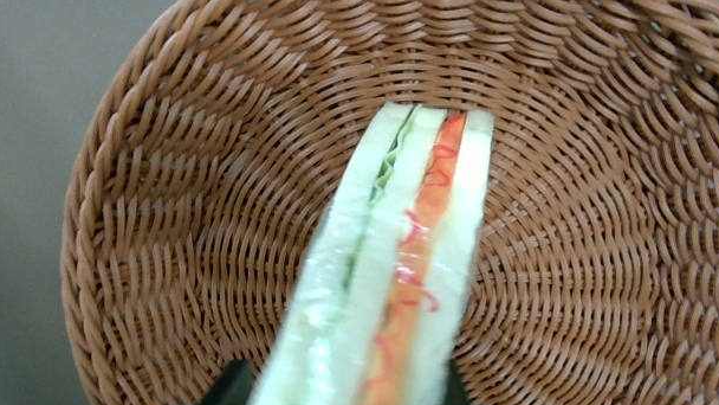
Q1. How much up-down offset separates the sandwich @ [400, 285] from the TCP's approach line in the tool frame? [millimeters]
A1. 38 up

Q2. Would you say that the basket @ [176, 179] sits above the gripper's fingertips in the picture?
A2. yes

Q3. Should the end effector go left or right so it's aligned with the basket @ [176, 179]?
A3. left

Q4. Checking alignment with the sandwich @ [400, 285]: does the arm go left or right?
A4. right

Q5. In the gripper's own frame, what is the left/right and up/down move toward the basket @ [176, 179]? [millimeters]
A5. 76 left / 68 up

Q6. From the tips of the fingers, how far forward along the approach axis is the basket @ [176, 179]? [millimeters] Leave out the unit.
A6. 49

